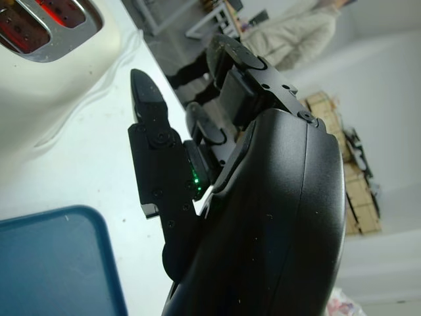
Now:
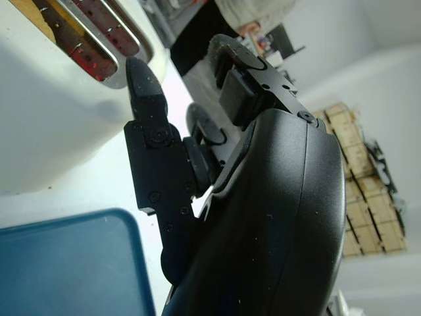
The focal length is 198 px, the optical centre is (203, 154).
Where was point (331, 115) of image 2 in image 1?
[312, 104]
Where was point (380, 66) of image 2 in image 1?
[360, 55]
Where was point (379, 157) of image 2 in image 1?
[356, 144]
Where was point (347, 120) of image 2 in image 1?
[327, 109]
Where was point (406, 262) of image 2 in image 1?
[381, 242]
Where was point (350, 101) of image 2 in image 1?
[330, 90]
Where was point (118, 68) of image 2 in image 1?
[51, 38]
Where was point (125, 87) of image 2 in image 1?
[55, 60]
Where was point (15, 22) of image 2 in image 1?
out of view
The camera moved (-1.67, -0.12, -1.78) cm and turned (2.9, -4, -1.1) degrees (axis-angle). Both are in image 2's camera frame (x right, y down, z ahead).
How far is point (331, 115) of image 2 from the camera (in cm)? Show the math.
Same point in image 1: (312, 104)
Lens distortion: small
With the camera's turn undone = (312, 104) rotated by (-2.9, 4, 1.1) degrees = (330, 115)
Parallax in x = 330 − 331 = -1 px, too small to triangulate
Estimated depth ≈ 239.3 cm
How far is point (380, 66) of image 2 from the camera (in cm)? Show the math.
Same point in image 1: (360, 55)
Lens distortion: small
With the camera's turn undone = (360, 55) rotated by (-2.9, 4, 1.1) degrees = (382, 65)
Parallax in x = 382 − 380 = 2 px, too small to triangulate
Estimated depth ≈ 236.1 cm
